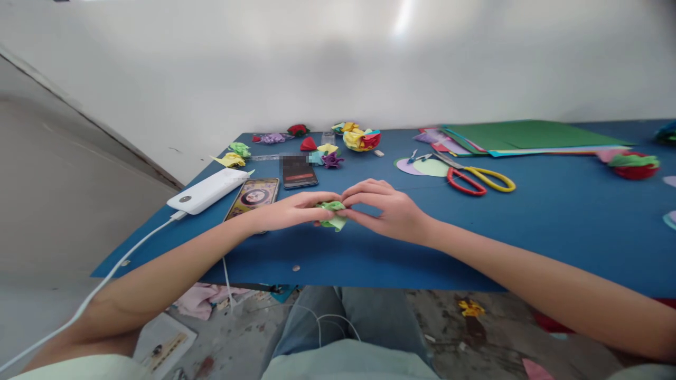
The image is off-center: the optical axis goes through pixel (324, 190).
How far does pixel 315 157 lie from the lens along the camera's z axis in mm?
412

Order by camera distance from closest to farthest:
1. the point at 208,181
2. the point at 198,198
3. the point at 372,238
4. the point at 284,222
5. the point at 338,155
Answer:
the point at 284,222, the point at 372,238, the point at 198,198, the point at 208,181, the point at 338,155

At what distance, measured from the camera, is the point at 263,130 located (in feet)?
2.12

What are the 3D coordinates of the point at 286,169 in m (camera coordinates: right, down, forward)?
(-0.092, -0.066, 0.401)

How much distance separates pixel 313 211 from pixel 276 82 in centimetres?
71.2

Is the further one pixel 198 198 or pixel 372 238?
pixel 198 198

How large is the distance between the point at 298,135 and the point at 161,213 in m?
0.45

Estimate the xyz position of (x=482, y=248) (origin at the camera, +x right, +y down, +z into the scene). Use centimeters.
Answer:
(17.0, 8.4, 18.1)

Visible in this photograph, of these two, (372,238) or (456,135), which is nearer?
(372,238)

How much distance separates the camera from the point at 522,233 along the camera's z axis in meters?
0.24

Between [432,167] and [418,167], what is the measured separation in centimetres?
3.2

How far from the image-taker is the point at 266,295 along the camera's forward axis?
0.88m

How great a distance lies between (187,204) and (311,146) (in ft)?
1.13

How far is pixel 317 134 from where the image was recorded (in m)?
0.61

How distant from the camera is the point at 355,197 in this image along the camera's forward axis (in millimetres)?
204

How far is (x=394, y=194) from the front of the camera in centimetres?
19.0

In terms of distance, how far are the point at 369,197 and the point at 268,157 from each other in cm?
38.0

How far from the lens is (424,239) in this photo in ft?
0.60

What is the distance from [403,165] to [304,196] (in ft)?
1.00

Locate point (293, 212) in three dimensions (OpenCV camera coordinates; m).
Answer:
(-0.033, 0.032, 0.181)

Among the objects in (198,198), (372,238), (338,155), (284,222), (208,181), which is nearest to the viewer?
(284,222)

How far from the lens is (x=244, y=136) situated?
1.984 feet

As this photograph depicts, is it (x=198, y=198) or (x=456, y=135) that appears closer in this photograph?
(x=198, y=198)
